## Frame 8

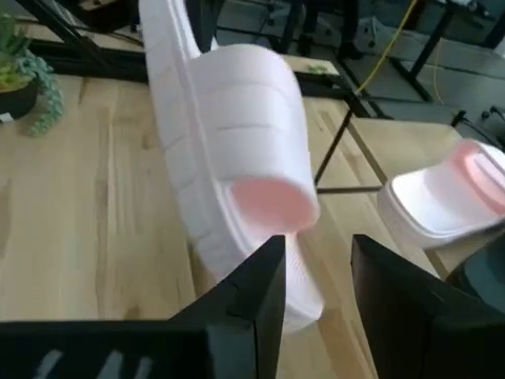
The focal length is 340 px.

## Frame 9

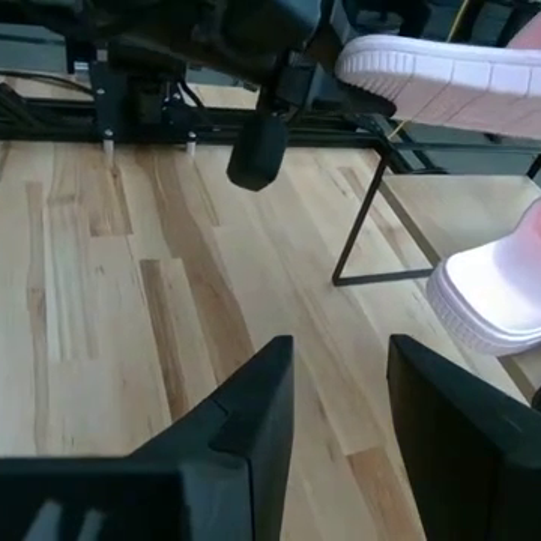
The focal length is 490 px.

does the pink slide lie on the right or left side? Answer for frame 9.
Right.
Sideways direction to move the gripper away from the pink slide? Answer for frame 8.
Left.
